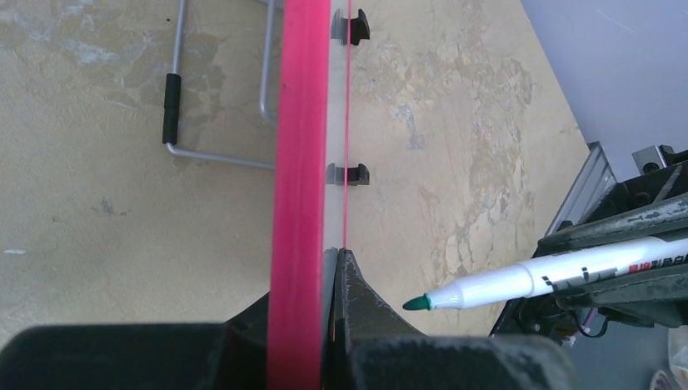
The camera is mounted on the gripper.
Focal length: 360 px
What's the camera's distance to pixel (370,159)?
A: 0.866m
B: 1.322m
C: 0.567m
D: 0.371m
Answer:
D
Find the distance between pixel (466,151) and the camera.
A: 0.157m
B: 0.093m
C: 0.266m
D: 0.452m
Answer:
D
Tell me the distance from the viewpoint to pixel (669,122).
A: 0.331m
B: 0.554m
C: 0.198m
D: 0.118m
Answer:
B
distance from camera to pixel (507,317)?
A: 0.216m
B: 0.103m
C: 0.456m
Answer:
C
What depth would a depth sensor at the camera report for pixel (241,93)?
A: 0.203m
B: 0.305m
Answer:
B
Is pixel (226,84) less than 0.6m from the camera?
A: Yes
B: No
Answer:
A
What's the depth to pixel (21,36)?
A: 0.854m
B: 0.446m
C: 0.233m
Answer:
C
